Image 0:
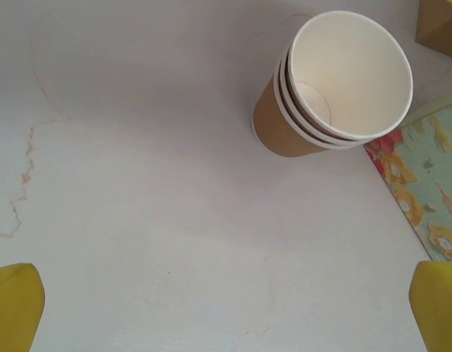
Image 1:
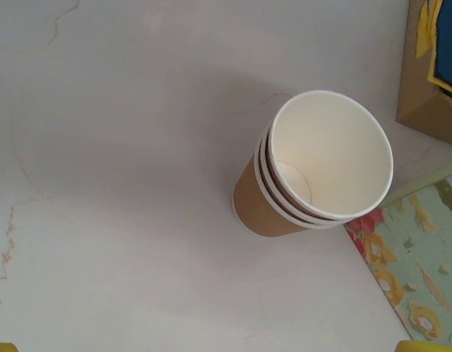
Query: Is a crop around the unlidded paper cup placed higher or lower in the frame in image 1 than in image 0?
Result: lower
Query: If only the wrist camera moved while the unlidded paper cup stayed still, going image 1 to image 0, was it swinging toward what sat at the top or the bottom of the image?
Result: the bottom
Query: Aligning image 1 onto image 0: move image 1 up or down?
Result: up
